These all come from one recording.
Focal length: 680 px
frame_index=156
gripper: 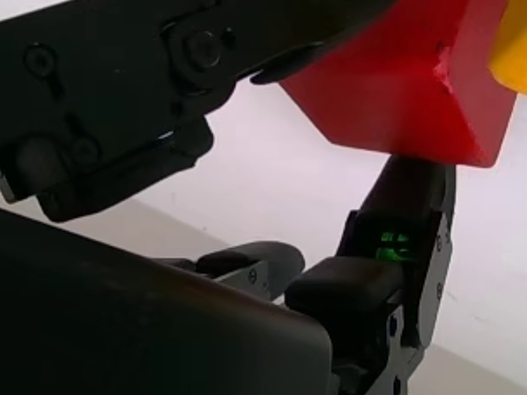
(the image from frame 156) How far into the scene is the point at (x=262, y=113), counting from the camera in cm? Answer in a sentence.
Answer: Looking through the camera, the point at (x=262, y=113) is about 29.5 cm away.
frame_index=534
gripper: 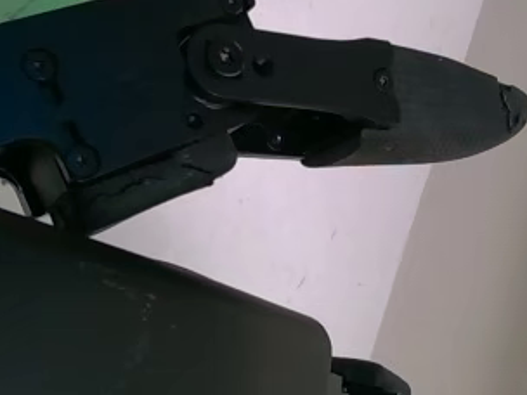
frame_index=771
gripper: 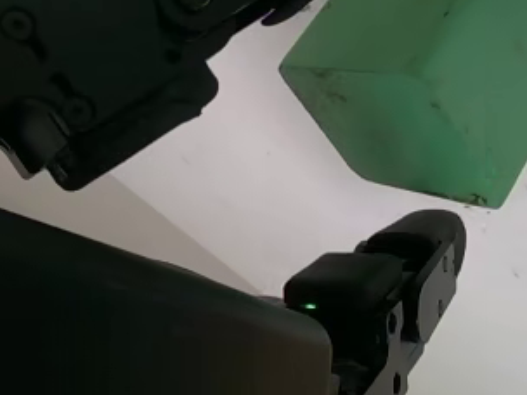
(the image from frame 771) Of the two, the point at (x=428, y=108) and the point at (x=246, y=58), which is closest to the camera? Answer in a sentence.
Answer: Between the point at (x=428, y=108) and the point at (x=246, y=58), the one more in the foreground is the point at (x=428, y=108).
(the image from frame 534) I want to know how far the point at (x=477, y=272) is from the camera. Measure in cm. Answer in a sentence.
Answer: The z-distance from the camera to the point at (x=477, y=272) is 82.6 cm.
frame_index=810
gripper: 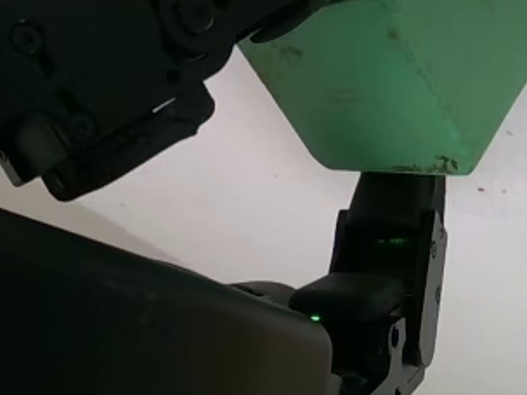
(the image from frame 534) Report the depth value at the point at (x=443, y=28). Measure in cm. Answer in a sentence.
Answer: Along the camera's viewing axis, the point at (x=443, y=28) is 65.8 cm out.
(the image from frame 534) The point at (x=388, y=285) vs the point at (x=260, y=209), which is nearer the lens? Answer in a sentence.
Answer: Of the two, the point at (x=388, y=285) and the point at (x=260, y=209), the one nearest the camera is the point at (x=260, y=209).
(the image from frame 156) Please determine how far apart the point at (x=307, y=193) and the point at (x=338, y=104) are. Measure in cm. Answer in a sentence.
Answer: The segment joining the point at (x=307, y=193) and the point at (x=338, y=104) has a length of 22.1 cm.
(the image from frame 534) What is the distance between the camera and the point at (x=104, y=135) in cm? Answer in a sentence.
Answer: From the lens, the point at (x=104, y=135) is about 8.4 cm away.
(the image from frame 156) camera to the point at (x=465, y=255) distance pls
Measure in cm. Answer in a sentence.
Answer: The z-distance from the camera to the point at (x=465, y=255) is 36.1 cm.
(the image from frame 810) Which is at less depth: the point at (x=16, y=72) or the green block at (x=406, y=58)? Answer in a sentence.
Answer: Out of the point at (x=16, y=72) and the green block at (x=406, y=58), closest to the camera is the point at (x=16, y=72).
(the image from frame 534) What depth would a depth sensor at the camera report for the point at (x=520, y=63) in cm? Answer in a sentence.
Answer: The point at (x=520, y=63) appears at a camera distance of 91.9 cm.
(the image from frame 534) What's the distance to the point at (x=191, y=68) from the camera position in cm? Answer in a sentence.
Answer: Looking through the camera, the point at (x=191, y=68) is about 9.0 cm away.
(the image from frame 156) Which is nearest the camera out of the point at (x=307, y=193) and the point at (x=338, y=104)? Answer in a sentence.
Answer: Of the point at (x=307, y=193) and the point at (x=338, y=104), the camera is closer to the point at (x=338, y=104).
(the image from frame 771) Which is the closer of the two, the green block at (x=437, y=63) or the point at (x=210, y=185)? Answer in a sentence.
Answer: The nearer to the camera, of the green block at (x=437, y=63) and the point at (x=210, y=185), is the green block at (x=437, y=63).
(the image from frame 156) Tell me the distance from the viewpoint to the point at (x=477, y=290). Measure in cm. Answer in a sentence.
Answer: In camera coordinates, the point at (x=477, y=290) has a depth of 41.0 cm.
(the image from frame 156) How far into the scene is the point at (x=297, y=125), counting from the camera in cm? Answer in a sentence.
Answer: From the lens, the point at (x=297, y=125) is about 29.1 cm away.
